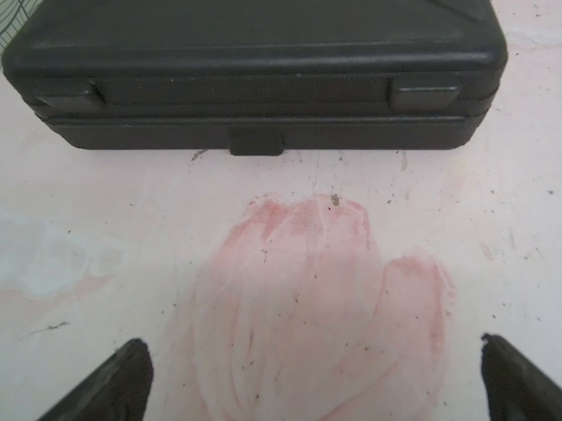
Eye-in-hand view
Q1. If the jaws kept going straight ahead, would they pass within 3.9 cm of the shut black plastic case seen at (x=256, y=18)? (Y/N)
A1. N

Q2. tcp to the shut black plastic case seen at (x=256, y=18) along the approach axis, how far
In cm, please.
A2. 10.3 cm

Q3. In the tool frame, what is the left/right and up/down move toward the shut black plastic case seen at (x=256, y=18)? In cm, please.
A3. left: 2.7 cm, up: 7.5 cm

